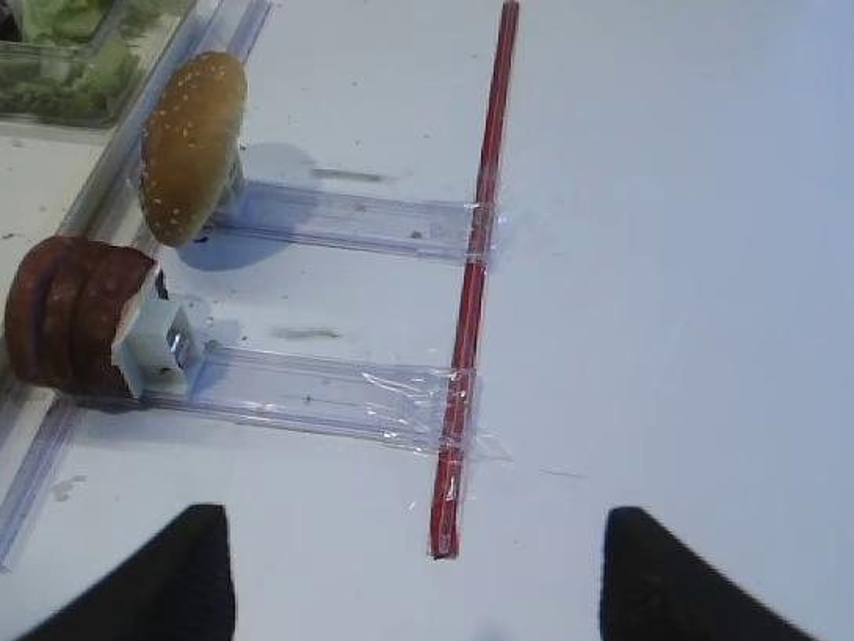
Input: Should the end effector go left or right so it's aligned with the patties?
A: right
B: left
Output: B
Input: How far does the hand have to reach forward to get level with the patties?
A: 2 inches
B: 3 inches
C: 15 inches
D: 7 inches
Output: D
